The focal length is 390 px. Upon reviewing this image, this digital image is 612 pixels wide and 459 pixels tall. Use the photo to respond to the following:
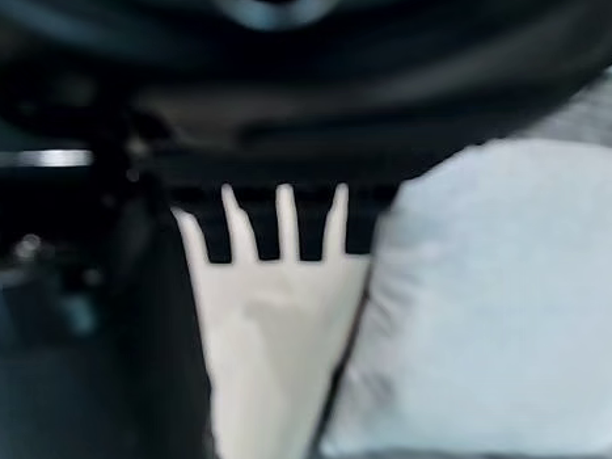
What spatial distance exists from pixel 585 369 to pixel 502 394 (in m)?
0.080

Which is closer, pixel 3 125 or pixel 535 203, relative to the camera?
pixel 3 125

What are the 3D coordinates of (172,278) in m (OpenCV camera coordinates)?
(-0.029, 0.011, 0.086)

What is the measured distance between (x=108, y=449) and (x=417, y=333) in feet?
1.149

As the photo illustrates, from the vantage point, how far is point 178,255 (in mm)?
91

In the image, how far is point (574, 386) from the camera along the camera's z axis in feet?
1.232

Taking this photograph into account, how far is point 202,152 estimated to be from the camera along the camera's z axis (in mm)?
69

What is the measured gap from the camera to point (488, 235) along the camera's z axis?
354 mm

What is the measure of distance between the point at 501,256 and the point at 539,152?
100mm

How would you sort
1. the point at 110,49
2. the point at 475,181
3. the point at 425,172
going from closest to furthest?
the point at 110,49, the point at 425,172, the point at 475,181

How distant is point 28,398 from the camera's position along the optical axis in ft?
0.229

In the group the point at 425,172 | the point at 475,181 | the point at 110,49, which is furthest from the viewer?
the point at 475,181

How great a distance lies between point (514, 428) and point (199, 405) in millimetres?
412

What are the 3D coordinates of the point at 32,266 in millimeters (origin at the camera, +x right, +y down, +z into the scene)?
(-45, 6, 64)

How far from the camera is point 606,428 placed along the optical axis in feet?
1.361

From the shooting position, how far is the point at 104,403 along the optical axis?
2.94 inches

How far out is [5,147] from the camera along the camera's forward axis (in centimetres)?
6.7

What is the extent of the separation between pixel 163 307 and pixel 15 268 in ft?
0.089

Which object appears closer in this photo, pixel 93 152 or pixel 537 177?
pixel 93 152

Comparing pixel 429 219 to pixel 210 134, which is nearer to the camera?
pixel 210 134

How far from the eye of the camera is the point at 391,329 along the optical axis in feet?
1.305

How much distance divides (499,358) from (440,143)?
1.240 ft

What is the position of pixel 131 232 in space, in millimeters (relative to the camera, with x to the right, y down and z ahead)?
(-33, 1, 75)
